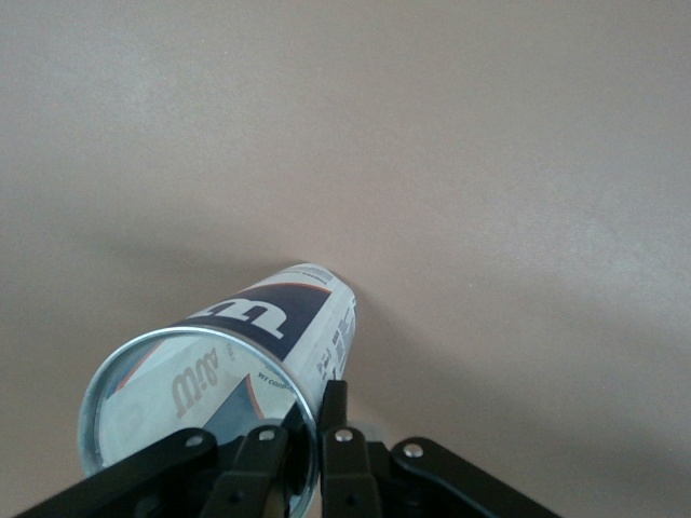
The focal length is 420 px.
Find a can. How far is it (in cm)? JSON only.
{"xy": [257, 355], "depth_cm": 12.6}
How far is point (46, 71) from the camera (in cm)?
32.8
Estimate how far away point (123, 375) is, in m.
0.153
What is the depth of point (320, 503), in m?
0.237
